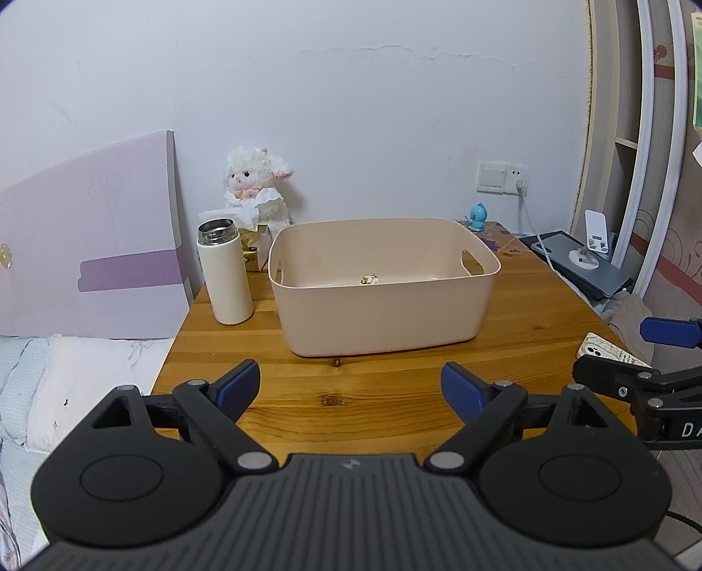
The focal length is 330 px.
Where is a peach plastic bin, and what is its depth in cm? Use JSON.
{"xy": [382, 303], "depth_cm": 36.6}
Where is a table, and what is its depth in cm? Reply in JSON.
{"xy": [518, 316], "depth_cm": 49.1}
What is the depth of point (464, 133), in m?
0.739
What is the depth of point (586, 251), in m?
0.756
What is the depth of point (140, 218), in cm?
67.6
